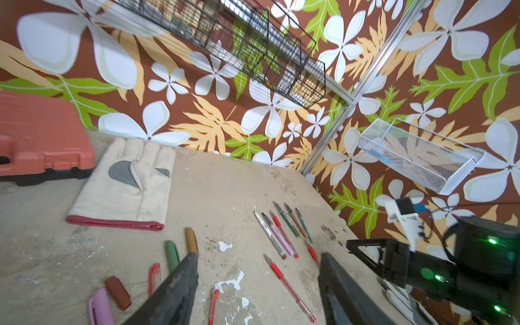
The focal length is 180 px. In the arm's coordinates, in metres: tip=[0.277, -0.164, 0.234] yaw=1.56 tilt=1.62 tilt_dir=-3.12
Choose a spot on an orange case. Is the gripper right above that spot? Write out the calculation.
Orange case: pixel (46, 147)
Spot straight below the gripper: below the image
Offset right in the image ≈ -0.279 m
Offset up in the image ≈ 0.190 m
Image right, in the arm's axes = (cos(yaw), sin(yaw)) = (cos(1.56), sin(1.56)) = (0.011, 1.000)
Image up, in the arm's axes = (-sin(yaw), cos(yaw)) = (-1.000, 0.011)
Move = offset right × image right + offset up × image up = -0.279 × (0.011, 1.000) + 0.190 × (-1.000, 0.011) = (-0.193, -0.277) m
Goal = tip + move = (0.277, -0.164) + (-0.193, -0.277) = (0.084, -0.441) m
Distance to move = √((-0.193)² + (-0.277)²) = 0.338 m
Lined up (within 0.02 m)? 0.338 ≥ 0.02, so no
